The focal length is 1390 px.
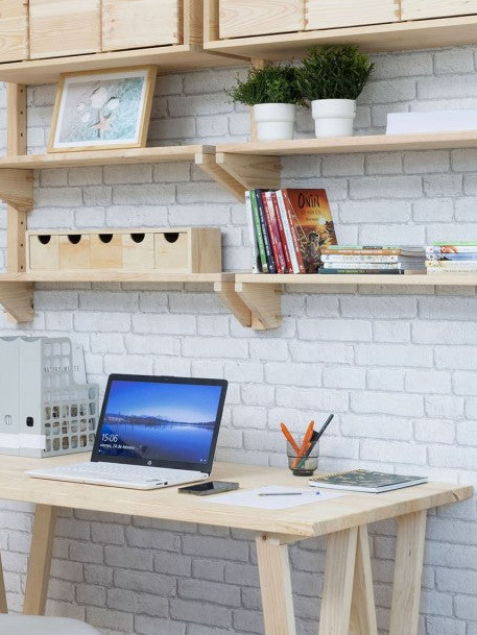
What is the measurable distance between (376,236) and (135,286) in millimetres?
770

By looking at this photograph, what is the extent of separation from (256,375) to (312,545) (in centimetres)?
46

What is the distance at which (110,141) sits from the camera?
12.0ft

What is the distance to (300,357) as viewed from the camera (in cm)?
353

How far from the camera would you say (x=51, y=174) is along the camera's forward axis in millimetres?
4005

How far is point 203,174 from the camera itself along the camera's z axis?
3.69m

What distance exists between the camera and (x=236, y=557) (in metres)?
3.65

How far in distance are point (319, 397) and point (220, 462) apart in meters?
0.35

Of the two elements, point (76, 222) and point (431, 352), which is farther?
point (76, 222)

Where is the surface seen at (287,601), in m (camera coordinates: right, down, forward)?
(0.10, 0.58, 2.80)

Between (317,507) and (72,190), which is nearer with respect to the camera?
(317,507)

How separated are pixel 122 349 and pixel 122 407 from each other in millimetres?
357

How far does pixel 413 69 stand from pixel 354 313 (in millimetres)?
599

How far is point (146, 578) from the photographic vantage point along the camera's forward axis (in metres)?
3.84

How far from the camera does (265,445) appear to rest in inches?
142

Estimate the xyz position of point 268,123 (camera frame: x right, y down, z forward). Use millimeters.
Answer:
(72, -459, 3323)

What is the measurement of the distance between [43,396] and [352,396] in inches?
32.9

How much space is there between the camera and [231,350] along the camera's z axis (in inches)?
144

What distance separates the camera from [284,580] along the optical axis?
9.16 feet

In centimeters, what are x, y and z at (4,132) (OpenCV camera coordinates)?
(-69, -54, 411)
